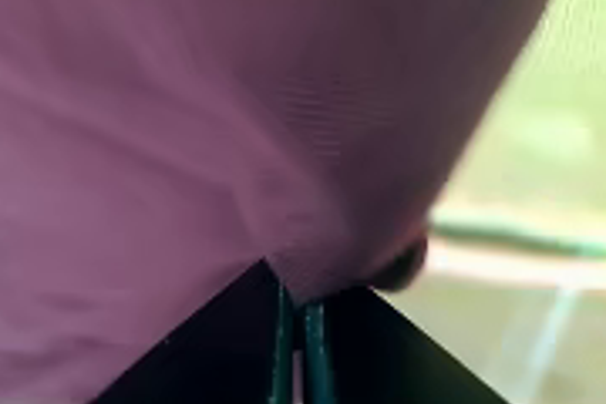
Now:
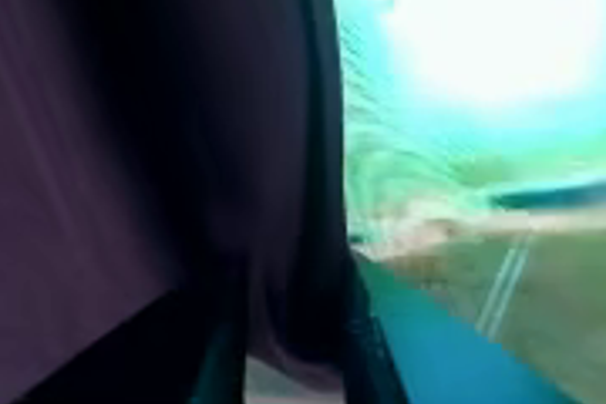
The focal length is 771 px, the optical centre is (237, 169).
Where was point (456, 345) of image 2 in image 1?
on the gripper
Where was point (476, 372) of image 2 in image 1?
on the gripper
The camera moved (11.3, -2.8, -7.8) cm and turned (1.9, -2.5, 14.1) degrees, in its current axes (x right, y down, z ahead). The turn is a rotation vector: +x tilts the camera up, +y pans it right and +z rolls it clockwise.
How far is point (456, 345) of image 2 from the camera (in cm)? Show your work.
Same point in image 1: it moves with the camera, so can't triangulate
Depth by eye ~ 12.3 cm
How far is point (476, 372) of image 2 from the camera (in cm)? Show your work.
Same point in image 1: it moves with the camera, so can't triangulate
Depth by eye ~ 11.3 cm
